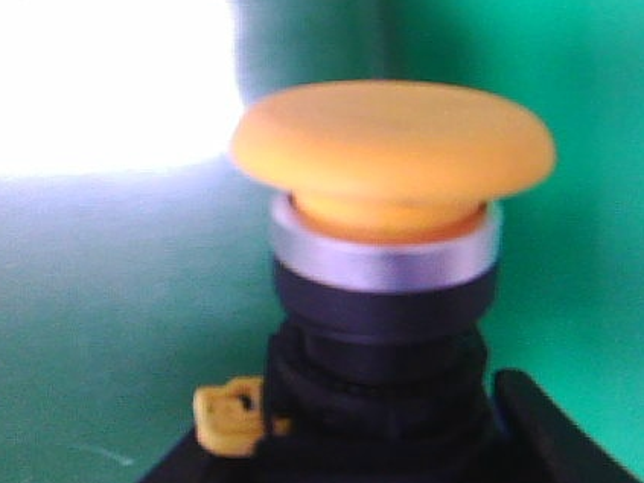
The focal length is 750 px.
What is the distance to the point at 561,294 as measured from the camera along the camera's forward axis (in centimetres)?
24.6

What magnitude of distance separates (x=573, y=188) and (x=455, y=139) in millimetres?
160

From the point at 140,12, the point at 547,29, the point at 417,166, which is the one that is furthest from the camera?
the point at 547,29

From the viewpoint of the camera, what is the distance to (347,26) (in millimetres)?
165

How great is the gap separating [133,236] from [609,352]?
0.539 ft

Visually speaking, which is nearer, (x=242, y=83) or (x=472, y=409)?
(x=472, y=409)

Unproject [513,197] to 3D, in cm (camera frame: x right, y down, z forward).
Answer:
(6.2, -1.4, 23.8)

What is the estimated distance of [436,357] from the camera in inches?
3.71

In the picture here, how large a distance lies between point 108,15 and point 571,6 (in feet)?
0.460

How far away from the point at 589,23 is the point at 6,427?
0.197m

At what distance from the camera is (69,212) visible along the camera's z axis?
17.2 cm

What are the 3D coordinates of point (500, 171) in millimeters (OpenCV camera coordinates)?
(22, -9, 91)

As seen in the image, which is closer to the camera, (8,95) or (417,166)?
(417,166)

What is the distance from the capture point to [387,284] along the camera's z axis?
88mm

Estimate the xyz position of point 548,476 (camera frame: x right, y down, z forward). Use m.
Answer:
(0.025, 0.026, 0.083)

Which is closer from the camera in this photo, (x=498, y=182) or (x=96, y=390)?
(x=498, y=182)

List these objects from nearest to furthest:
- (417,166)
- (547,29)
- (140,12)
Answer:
(417,166), (140,12), (547,29)

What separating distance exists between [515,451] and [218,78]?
0.106m

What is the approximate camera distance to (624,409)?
25.4 cm

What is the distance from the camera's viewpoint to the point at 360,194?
8.7cm

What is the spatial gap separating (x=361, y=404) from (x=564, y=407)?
184mm

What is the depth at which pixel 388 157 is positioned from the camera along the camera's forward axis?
0.286ft

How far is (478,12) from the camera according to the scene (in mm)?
228
